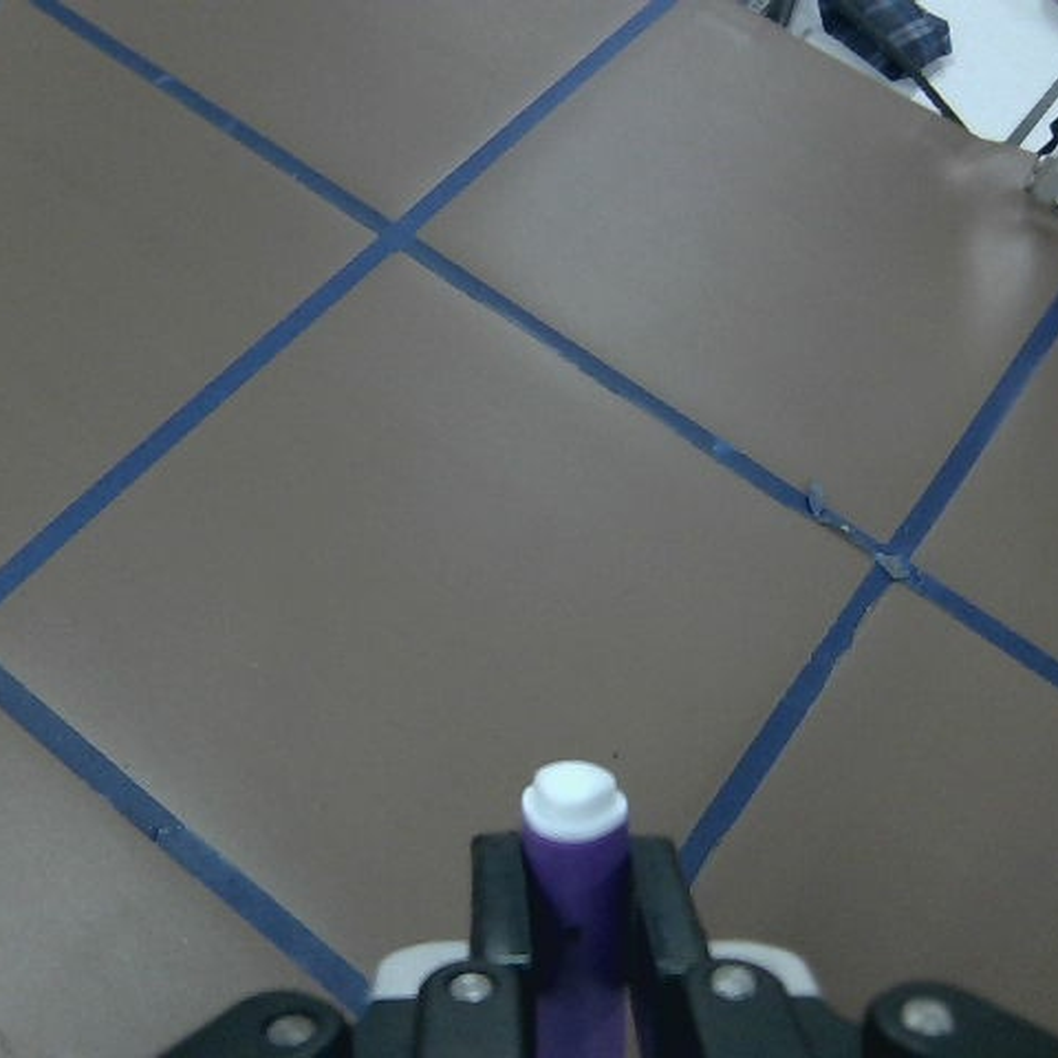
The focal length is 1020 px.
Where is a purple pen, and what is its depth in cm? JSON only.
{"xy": [571, 805], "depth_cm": 13.7}
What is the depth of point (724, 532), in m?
0.392
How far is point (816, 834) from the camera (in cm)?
34.3
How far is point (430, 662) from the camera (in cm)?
36.0
